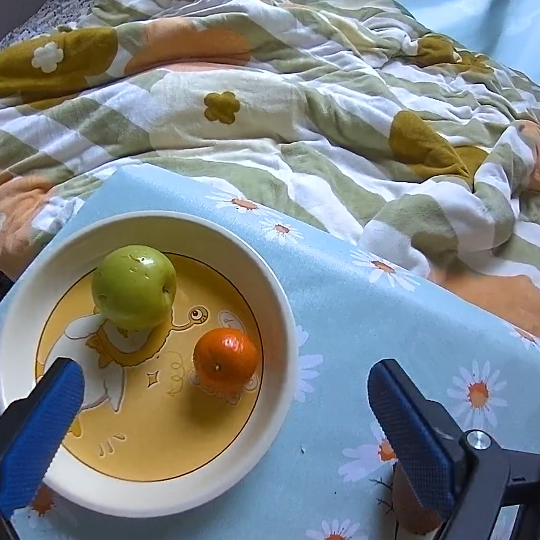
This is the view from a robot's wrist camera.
If the robot turned its wrist camera as little as possible so that the green apple ended up dead centre, would it turn left or right? -> Left.
Is it accurate to tell a viewer of this photo that the green apple sits on the right side of the tangerine located at (225,359)? -> No.
